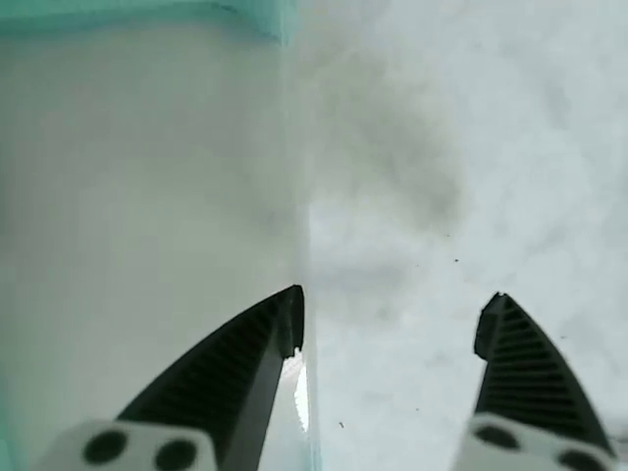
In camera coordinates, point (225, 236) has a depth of 6.2 inches.
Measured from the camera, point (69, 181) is 6.0 inches away.
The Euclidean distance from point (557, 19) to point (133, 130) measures 5.2 inches.
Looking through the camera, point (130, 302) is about 6.7 inches away.
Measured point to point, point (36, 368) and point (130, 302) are 2.2 inches apart.
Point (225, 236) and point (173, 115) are 1.7 inches apart.
